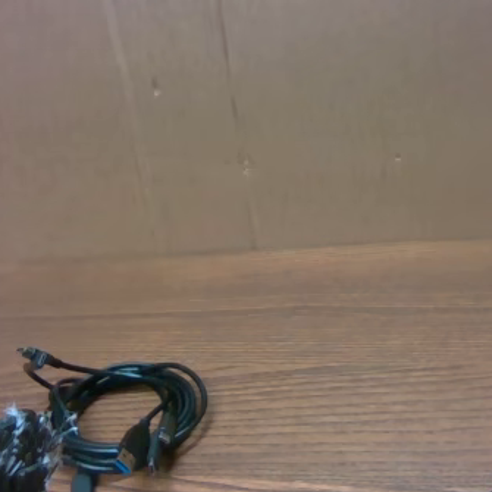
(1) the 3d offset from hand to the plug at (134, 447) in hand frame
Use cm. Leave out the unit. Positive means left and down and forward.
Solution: +10.7, +17.6, +16.8
